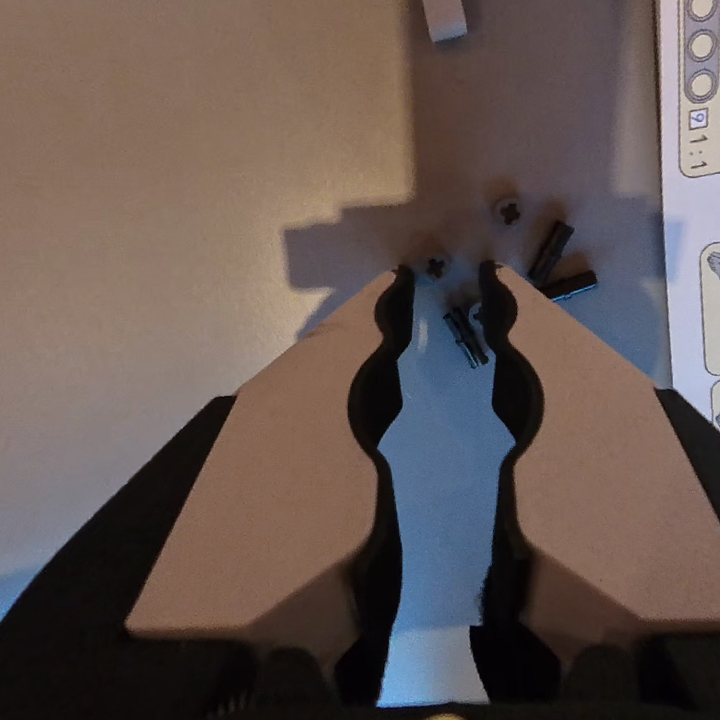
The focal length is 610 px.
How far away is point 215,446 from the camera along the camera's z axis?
0.091 m

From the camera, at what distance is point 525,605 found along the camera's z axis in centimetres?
7.2

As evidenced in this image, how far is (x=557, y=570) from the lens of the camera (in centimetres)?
6.7

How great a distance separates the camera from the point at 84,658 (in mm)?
68

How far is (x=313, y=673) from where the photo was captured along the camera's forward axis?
6.2 centimetres

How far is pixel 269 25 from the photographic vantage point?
13.8 cm

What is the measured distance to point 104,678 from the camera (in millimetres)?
66

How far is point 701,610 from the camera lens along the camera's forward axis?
0.201 feet

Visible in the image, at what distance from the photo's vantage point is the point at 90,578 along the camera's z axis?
7.5 cm
